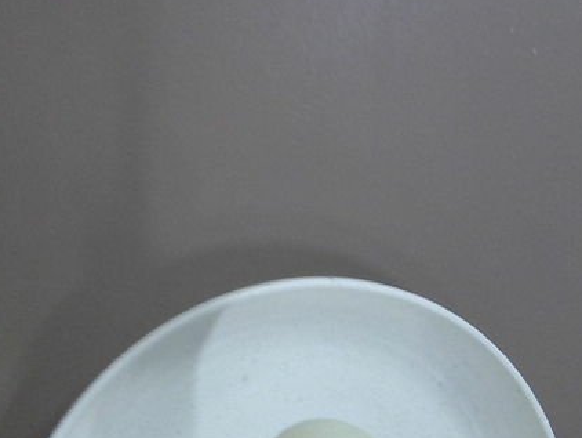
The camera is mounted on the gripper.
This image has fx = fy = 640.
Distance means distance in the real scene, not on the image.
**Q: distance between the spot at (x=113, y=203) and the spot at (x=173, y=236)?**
2.4 centimetres.

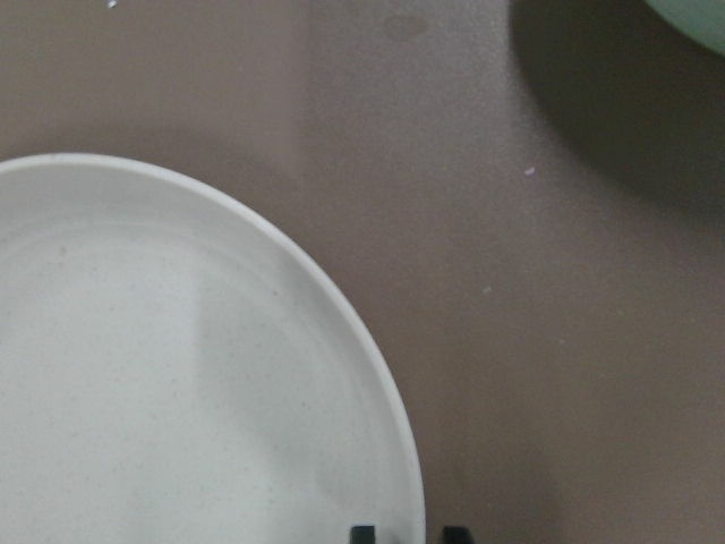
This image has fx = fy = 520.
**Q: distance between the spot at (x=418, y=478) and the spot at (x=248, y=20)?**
14.9 centimetres.

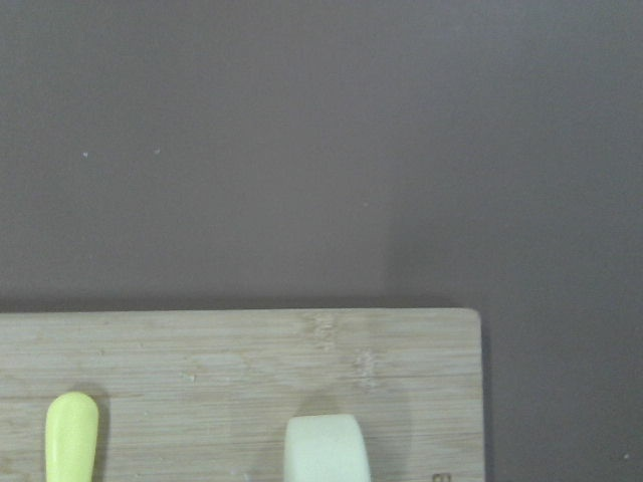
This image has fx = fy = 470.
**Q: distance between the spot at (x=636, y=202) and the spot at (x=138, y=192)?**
27.2 centimetres.

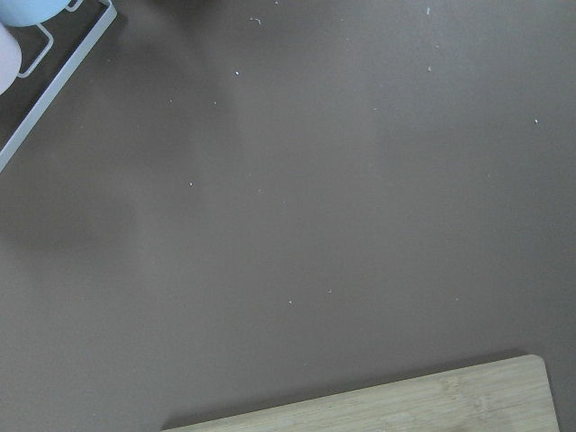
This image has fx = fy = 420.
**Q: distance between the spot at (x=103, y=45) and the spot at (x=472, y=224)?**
36.6 centimetres.

